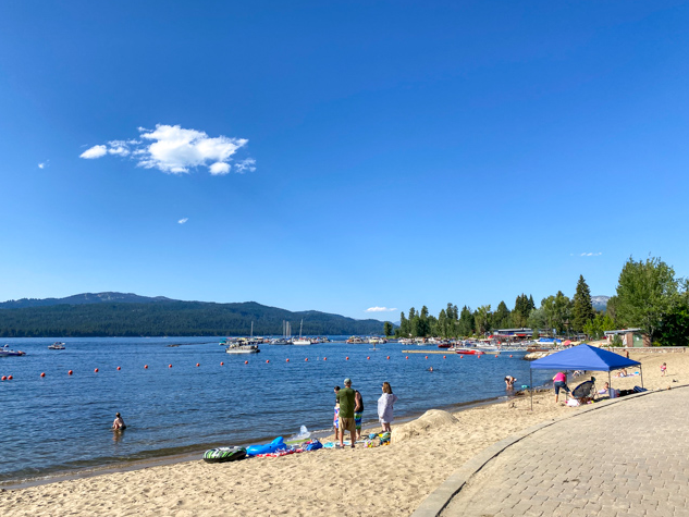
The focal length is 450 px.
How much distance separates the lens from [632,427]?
1198 cm

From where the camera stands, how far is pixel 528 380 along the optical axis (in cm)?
4450

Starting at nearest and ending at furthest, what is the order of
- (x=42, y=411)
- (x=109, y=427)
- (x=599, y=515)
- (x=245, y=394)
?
1. (x=599, y=515)
2. (x=109, y=427)
3. (x=42, y=411)
4. (x=245, y=394)

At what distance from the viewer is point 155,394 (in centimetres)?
3610

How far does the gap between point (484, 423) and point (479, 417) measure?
14.1 feet

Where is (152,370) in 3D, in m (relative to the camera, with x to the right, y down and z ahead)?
(-26.54, 15.59, 62.61)

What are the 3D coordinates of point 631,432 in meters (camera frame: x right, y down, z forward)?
(7.09, 4.31, 11.24)

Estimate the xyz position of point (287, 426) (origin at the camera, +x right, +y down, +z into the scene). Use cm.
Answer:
(-277, 819, 2209)

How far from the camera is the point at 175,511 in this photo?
25.7ft

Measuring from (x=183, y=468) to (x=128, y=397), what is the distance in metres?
24.7

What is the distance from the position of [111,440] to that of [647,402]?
21669mm

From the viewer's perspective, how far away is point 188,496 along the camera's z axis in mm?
8803

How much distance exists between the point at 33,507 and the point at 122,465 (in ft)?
22.1

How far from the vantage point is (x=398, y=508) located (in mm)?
6867

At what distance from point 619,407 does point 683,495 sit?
10545mm

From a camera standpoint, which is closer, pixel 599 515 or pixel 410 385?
pixel 599 515

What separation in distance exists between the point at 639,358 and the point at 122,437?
44.9 meters

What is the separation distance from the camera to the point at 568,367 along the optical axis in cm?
1748

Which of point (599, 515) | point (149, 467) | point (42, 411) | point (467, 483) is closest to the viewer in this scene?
point (599, 515)

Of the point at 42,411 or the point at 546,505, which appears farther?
the point at 42,411

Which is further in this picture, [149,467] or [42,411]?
[42,411]

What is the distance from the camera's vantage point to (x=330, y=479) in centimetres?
900

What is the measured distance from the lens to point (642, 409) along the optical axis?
15.0 metres
